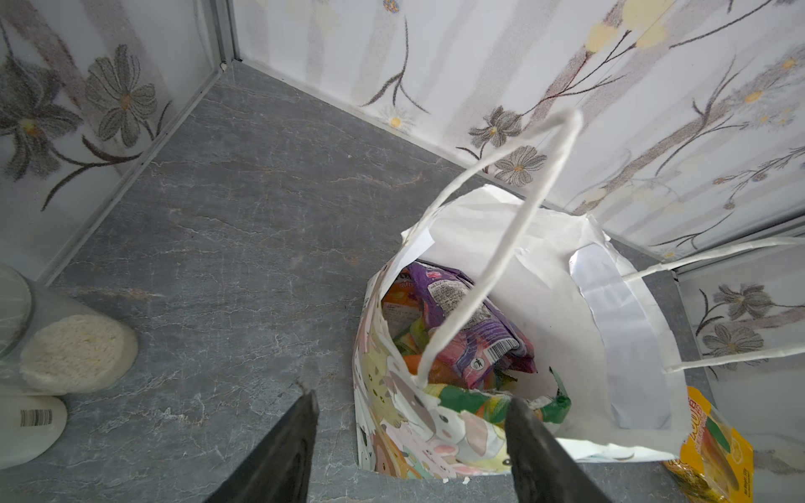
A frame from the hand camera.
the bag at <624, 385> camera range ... 0.22m
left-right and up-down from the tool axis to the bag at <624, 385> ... Right: 0.17m, down: 0.10m
